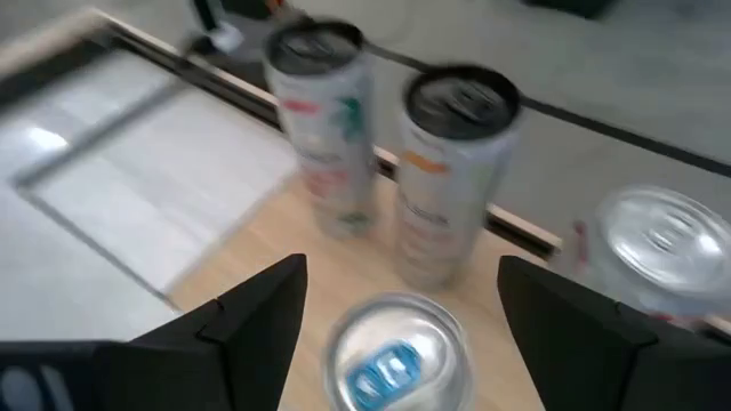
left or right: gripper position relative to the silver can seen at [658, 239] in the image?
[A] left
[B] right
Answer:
A
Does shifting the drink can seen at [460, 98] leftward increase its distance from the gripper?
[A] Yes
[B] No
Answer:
B
